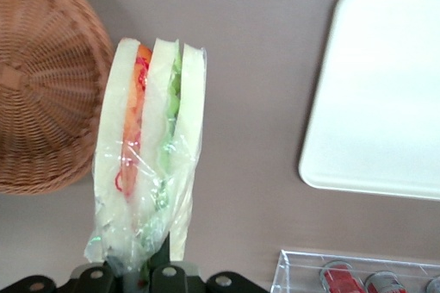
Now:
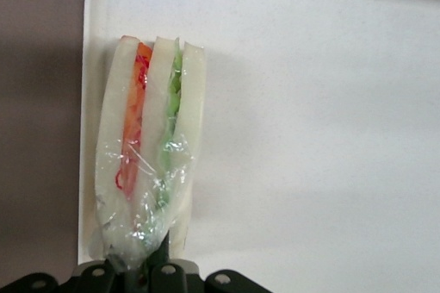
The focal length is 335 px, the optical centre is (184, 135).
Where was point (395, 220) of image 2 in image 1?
out of view
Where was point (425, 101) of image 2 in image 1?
out of view
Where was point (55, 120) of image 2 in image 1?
[304, 67]
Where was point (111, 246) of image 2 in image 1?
moved
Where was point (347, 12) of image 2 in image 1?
out of view
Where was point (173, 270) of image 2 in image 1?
on the gripper
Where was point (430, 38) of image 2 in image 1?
out of view
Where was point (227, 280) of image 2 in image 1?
on the gripper
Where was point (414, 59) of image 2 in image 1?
out of view
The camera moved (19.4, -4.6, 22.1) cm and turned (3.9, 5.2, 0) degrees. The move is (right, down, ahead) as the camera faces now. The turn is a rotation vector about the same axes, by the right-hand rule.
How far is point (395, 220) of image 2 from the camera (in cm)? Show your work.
Same point in image 1: out of view, so can't triangulate
Depth by eye ≈ 25.0 cm
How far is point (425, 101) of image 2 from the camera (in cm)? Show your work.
Same point in image 1: out of view, so can't triangulate
Depth by eye ≈ 22.4 cm
